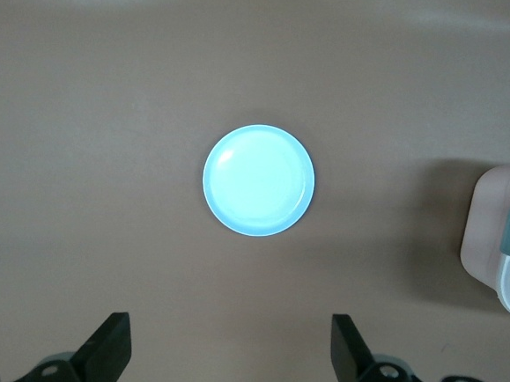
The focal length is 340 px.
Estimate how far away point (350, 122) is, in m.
0.577
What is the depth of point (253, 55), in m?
0.567
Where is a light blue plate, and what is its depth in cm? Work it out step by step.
Location: (258, 178)
Edge pixels: (203, 180), (314, 180)
Size in pixels = 314 − 203 = 111 px
Actual size ≈ 18.7 cm
Distance = focal length × actual size / size in pixels = 340 × 18.7 / 111 = 57.3 cm
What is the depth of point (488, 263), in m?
0.504
